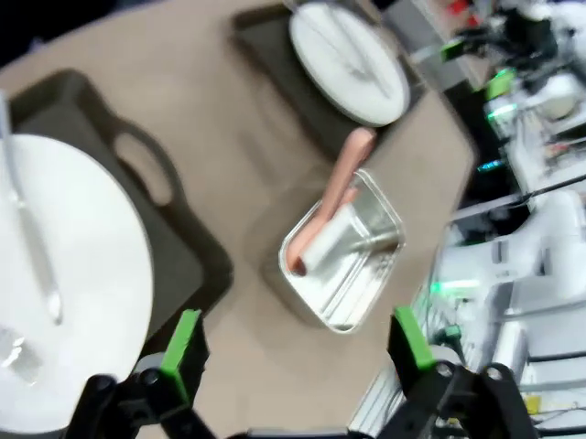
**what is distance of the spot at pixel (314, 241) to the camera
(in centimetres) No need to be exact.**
35 centimetres

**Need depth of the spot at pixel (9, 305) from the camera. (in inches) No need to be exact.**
8 inches

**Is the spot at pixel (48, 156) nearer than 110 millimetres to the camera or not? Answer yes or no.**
no

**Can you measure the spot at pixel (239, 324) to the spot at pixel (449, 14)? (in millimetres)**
1991 millimetres

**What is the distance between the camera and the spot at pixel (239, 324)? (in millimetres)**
332 millimetres

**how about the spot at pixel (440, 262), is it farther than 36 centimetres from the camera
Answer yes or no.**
yes

